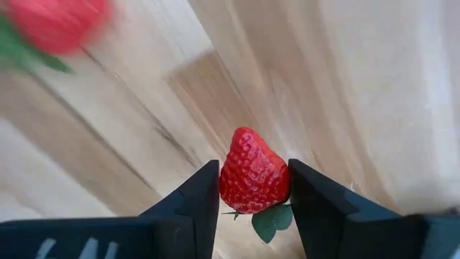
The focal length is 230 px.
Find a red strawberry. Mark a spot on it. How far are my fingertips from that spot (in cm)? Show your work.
Where the fingertips would meet: at (256, 169), depth ≈ 10.9 cm
Red strawberry: at (254, 180), depth ≈ 9.0 cm
Forward = object depth - fingertip depth = 9.0 - 10.9 = -1.9 cm
Right of the fingertips ≈ -0.2 cm
Down from the fingertips ≈ 0.1 cm
Distance = sqrt(forward^2 + right^2 + down^2) = sqrt((-1.9)^2 + (-0.2)^2 + 0.1^2) = 1.9 cm
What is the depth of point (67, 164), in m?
0.153
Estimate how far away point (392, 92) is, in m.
0.124
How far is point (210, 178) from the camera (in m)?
0.084
